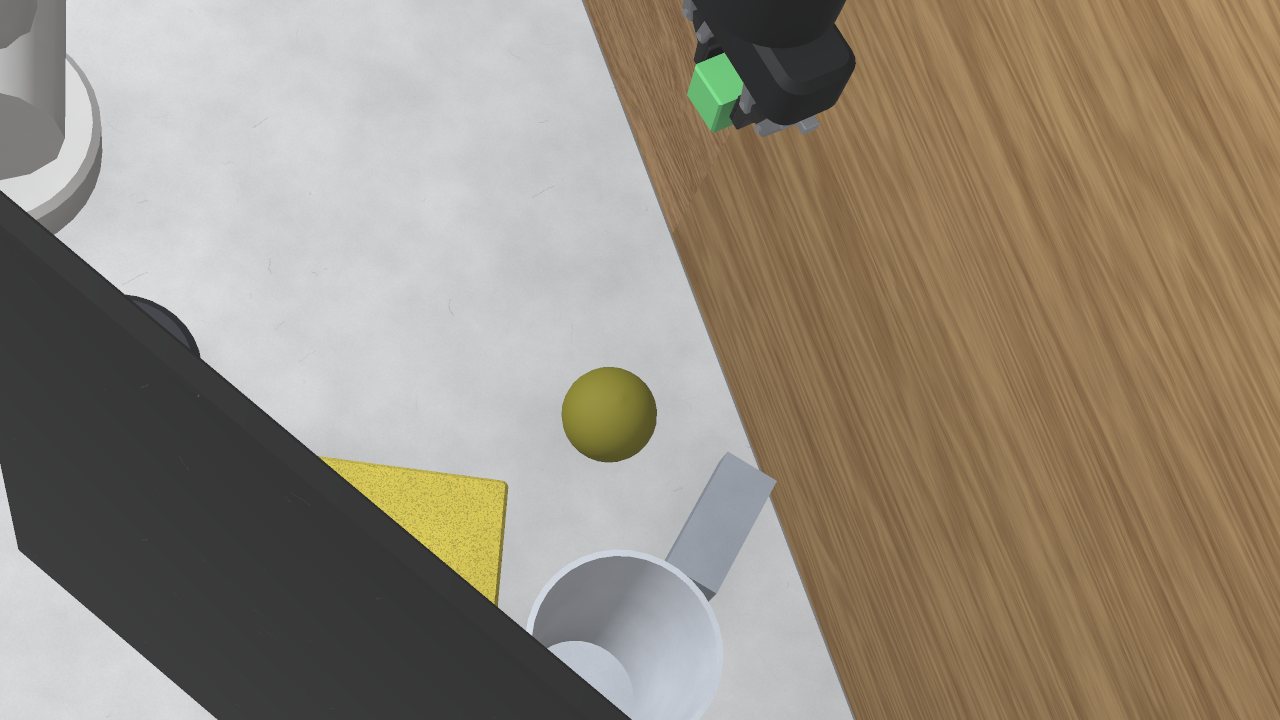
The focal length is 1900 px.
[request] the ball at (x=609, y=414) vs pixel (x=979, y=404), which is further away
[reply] pixel (x=979, y=404)
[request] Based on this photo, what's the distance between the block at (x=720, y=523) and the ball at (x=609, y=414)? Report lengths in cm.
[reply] approximately 8 centimeters
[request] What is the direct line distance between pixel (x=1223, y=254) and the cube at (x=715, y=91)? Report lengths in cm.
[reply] approximately 38 centimeters
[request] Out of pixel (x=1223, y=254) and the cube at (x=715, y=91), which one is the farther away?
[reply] pixel (x=1223, y=254)
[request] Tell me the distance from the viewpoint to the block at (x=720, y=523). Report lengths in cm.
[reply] approximately 98 centimeters
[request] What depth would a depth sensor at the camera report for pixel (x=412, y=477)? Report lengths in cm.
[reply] approximately 93 centimeters
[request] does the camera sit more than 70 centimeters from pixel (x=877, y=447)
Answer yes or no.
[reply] yes
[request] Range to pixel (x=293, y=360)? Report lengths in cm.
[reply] approximately 97 centimeters
